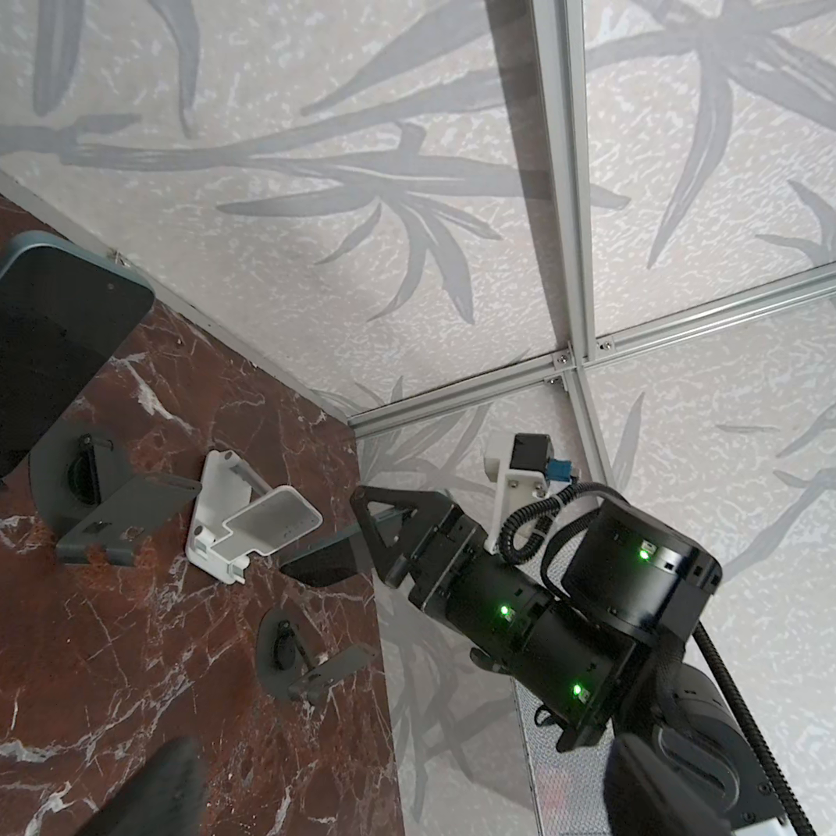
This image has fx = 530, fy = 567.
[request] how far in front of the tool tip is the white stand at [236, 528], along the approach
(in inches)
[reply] 12.9 in
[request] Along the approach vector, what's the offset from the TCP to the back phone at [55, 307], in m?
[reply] 0.182 m
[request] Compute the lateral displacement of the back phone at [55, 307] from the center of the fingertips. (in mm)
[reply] 154 mm to the left
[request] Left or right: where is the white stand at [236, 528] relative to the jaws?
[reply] left
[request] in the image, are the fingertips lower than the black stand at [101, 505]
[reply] yes
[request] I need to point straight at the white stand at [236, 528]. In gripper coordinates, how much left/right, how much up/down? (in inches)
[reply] 5.5 in to the left and 6.4 in down
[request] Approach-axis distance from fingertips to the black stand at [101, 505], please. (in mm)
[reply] 228 mm
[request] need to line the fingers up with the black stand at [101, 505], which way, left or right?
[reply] left
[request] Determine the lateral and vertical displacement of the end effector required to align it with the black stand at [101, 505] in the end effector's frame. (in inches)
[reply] 7.4 in to the left and 3.2 in down
